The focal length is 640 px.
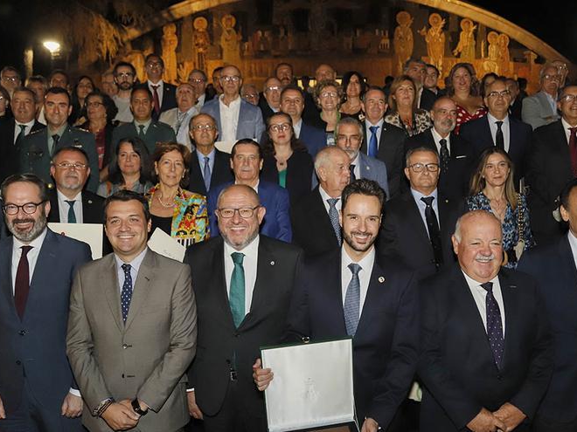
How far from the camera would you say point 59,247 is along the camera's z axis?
14.1 feet

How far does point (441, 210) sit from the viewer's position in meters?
5.45

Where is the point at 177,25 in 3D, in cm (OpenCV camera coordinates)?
(-345, -595, 2006)

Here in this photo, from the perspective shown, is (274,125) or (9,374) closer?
(9,374)

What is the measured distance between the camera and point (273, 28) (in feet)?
65.6

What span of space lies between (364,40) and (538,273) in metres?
17.1

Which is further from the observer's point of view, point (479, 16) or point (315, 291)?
point (479, 16)

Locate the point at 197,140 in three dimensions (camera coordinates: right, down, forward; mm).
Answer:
(-939, -782, 6603)

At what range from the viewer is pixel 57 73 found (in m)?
10.3

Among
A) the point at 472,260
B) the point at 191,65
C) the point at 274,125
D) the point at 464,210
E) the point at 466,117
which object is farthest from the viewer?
the point at 191,65

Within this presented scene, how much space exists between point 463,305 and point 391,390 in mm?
665

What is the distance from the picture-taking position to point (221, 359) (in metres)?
4.11

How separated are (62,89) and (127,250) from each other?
388 centimetres

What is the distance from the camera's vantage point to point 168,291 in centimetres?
399

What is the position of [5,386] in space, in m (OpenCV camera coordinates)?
(-1.82, 1.10, 4.16)

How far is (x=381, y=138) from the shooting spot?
22.9ft

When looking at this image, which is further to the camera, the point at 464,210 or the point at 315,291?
the point at 464,210

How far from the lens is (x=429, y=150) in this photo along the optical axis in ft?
17.8

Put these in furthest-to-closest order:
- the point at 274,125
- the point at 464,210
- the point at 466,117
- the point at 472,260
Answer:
1. the point at 466,117
2. the point at 274,125
3. the point at 464,210
4. the point at 472,260

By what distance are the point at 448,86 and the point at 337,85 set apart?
2337mm

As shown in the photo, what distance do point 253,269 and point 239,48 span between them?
53.5ft

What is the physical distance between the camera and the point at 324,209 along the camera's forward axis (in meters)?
5.26

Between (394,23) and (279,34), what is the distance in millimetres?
3661
